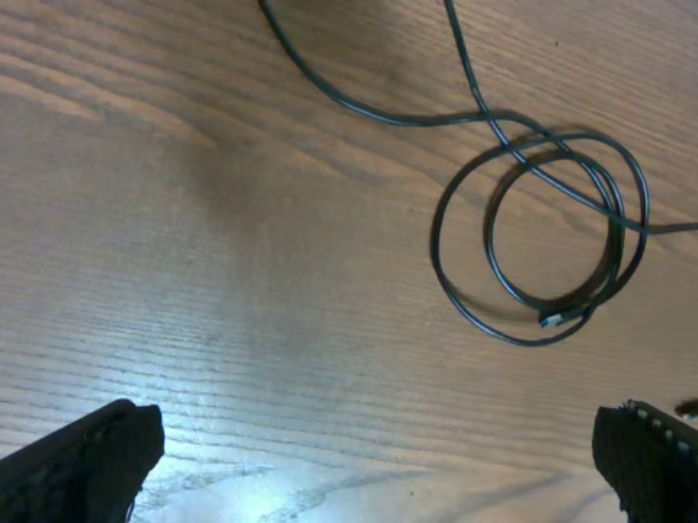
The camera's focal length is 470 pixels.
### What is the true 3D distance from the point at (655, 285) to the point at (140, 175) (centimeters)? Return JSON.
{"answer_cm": 37.4}

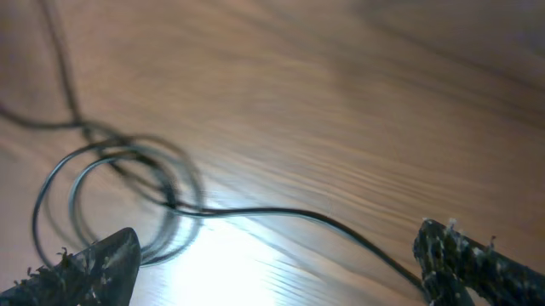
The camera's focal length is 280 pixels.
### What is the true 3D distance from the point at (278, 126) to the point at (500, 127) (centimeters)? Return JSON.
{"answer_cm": 18.9}

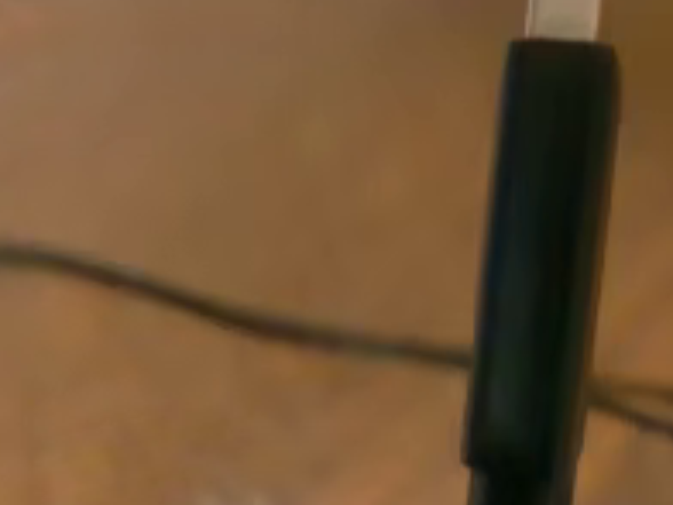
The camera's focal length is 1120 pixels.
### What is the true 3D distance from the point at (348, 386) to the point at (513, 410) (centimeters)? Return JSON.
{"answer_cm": 27.7}

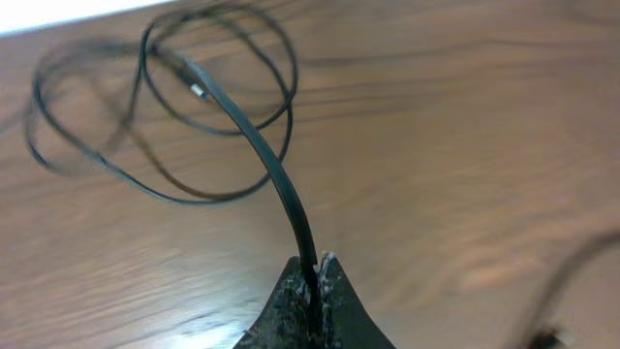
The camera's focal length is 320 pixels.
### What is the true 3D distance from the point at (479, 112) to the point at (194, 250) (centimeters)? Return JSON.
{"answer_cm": 32.1}

